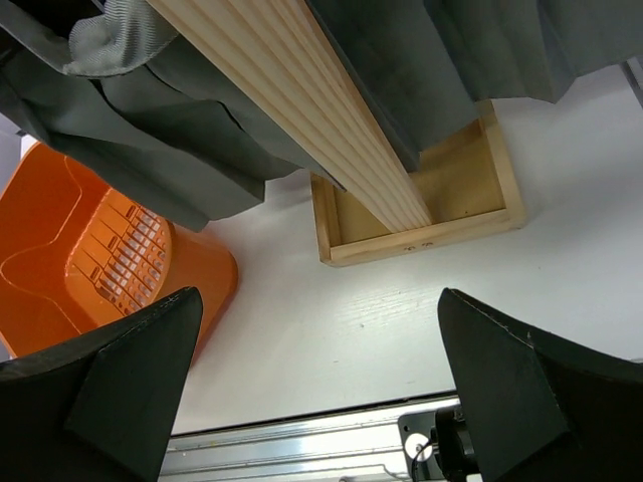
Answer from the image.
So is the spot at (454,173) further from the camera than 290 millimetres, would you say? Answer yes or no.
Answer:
Yes.
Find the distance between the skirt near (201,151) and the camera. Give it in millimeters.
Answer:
About 316 millimetres.
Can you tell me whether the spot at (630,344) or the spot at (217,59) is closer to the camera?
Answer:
The spot at (217,59).
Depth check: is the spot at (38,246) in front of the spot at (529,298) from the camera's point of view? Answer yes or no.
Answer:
No.
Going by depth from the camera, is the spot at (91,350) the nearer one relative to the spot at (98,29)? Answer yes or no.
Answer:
Yes.
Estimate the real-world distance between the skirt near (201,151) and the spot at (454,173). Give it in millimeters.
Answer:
About 317 millimetres.
